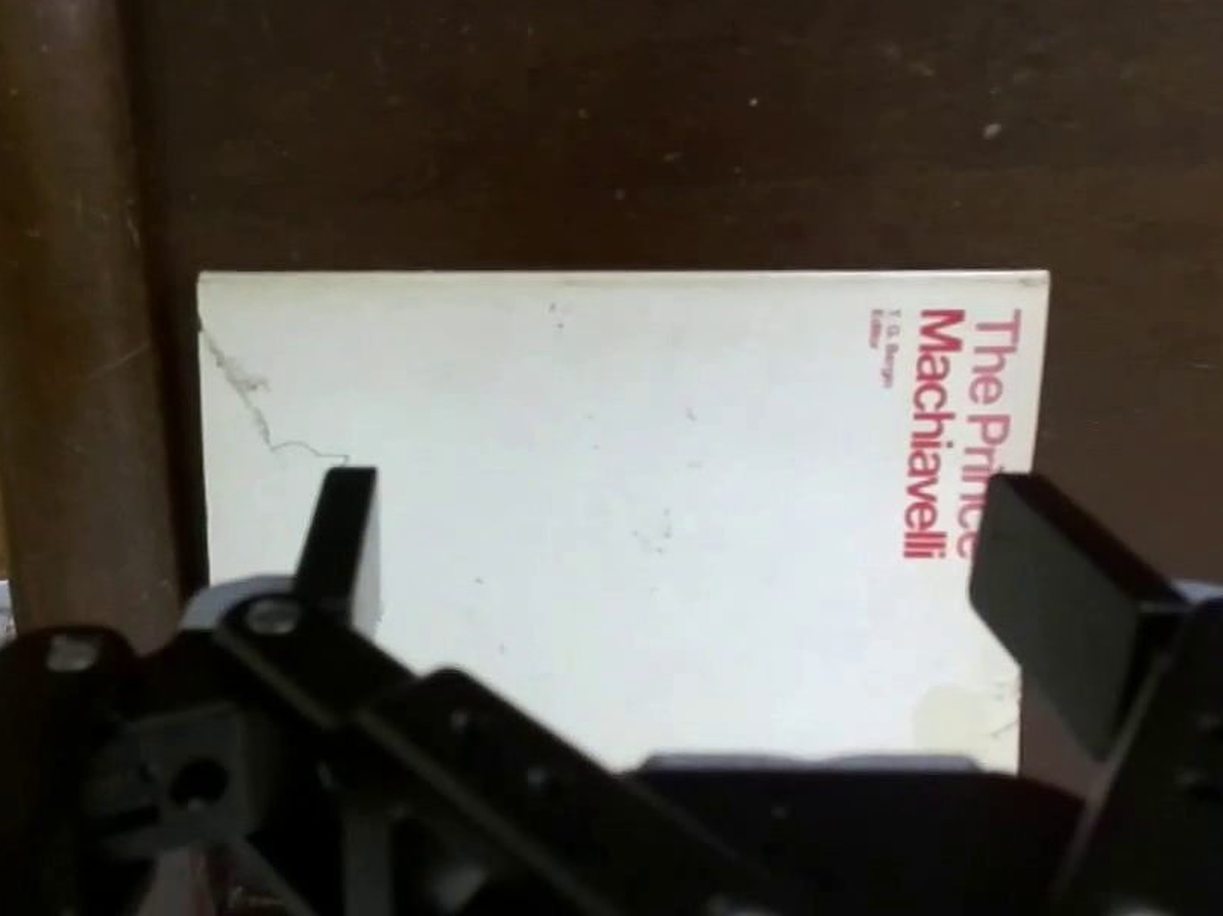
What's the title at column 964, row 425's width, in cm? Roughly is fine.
2 centimetres
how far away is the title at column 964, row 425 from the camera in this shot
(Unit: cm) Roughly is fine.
25 centimetres
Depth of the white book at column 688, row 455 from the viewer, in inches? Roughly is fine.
10 inches
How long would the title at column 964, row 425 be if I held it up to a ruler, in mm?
55 millimetres
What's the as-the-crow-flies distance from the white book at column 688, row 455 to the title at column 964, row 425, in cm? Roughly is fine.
6 centimetres
